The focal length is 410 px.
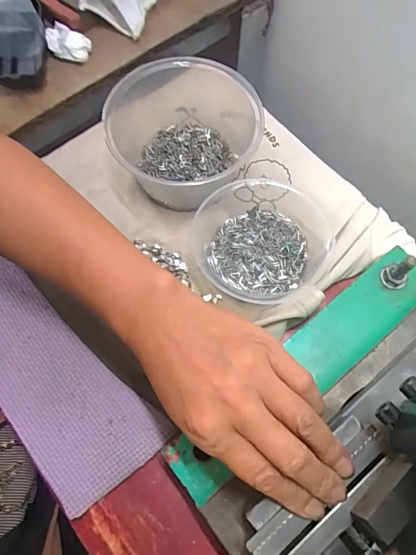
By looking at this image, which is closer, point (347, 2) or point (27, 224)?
point (27, 224)

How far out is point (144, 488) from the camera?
0.333 m

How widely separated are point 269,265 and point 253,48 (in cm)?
33.1

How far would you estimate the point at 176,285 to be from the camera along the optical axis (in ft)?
0.847

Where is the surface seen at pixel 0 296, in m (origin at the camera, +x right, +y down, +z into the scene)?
(-0.191, 0.018, 0.377)

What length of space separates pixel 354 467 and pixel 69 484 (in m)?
0.223

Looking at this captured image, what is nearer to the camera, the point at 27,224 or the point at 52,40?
the point at 27,224

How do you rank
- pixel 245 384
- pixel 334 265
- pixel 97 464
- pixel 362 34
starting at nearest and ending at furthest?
pixel 245 384 < pixel 97 464 < pixel 334 265 < pixel 362 34

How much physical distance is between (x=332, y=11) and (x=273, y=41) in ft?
0.304

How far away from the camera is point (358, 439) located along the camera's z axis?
0.242 m

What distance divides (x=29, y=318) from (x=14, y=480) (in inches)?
5.52

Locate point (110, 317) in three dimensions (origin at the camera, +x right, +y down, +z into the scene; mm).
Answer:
(-61, 25, 255)

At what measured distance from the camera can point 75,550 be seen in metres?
0.415

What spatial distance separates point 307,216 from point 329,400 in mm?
187

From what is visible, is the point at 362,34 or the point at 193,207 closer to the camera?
the point at 193,207

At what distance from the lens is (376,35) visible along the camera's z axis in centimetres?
45.4

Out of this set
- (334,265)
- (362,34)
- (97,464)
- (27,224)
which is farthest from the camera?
(362,34)

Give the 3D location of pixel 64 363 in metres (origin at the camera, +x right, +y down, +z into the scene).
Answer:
(-0.126, 0.075, 0.358)

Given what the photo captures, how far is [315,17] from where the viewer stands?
1.627ft

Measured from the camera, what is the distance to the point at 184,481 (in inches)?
11.24

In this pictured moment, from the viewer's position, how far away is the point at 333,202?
41.6 cm

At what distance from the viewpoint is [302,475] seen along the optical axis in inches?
8.07

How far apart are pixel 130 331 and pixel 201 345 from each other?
0.165 ft
